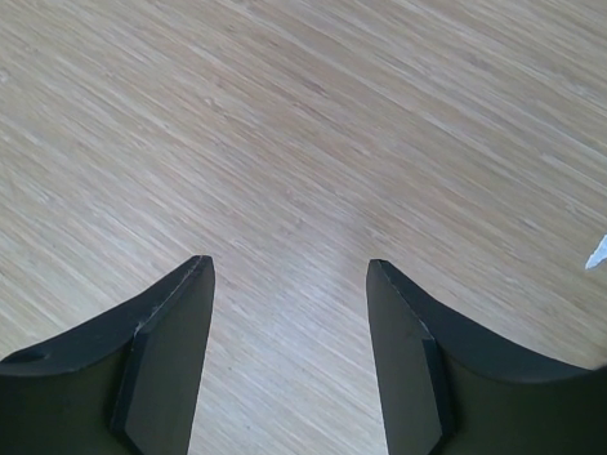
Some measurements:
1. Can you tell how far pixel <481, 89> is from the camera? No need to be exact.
35 cm or so.
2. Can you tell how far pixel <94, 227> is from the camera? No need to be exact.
40 cm or so.
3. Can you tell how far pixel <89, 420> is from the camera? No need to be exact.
6 cm or so.
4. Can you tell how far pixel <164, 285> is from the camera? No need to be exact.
12 cm or so.
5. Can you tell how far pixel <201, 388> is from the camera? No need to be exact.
38 cm or so.
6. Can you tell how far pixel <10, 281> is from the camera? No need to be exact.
41 cm or so.
